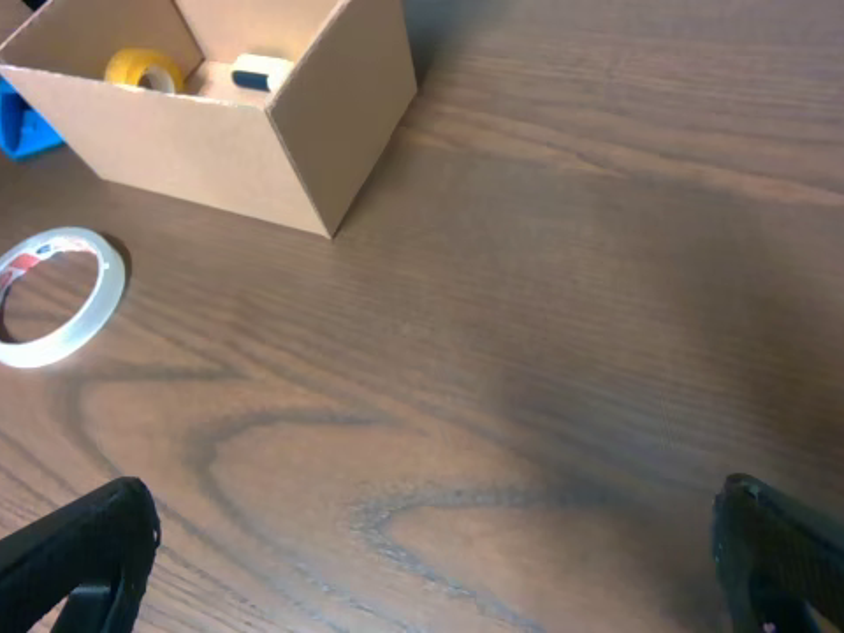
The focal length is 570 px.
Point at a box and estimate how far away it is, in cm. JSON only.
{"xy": [264, 155], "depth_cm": 28.9}
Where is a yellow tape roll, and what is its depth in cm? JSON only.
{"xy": [136, 64], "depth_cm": 37.8}
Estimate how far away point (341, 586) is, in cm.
24.6
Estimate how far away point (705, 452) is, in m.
0.250
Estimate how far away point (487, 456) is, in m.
0.264
